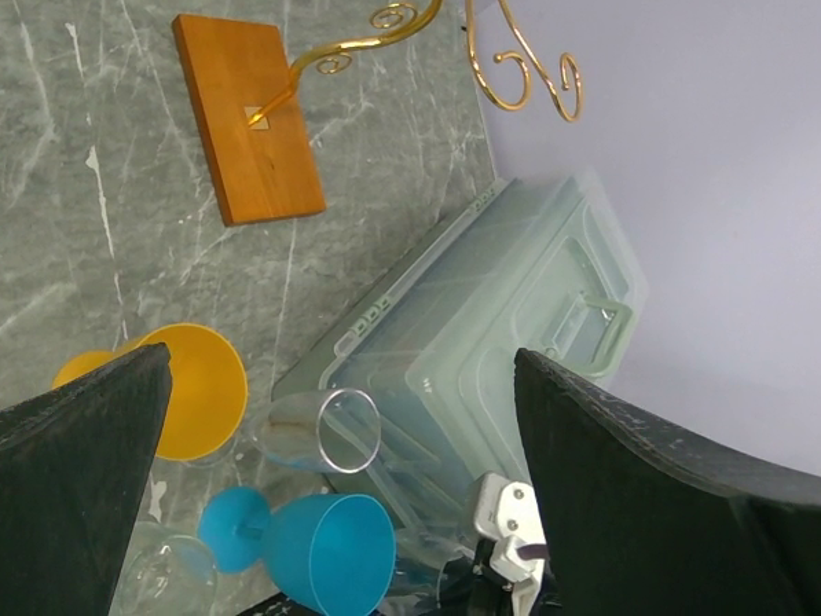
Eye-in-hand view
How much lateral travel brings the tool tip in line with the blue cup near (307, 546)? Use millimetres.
The left/right displacement of the blue cup near (307, 546) relative to the tool tip is 33 millimetres left.
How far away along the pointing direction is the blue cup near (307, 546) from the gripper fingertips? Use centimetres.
Depth-wise, along the approach, the blue cup near (307, 546) lies in front of the fingers by 3.9 centimetres.
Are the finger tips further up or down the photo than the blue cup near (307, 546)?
The finger tips are further up in the photo.
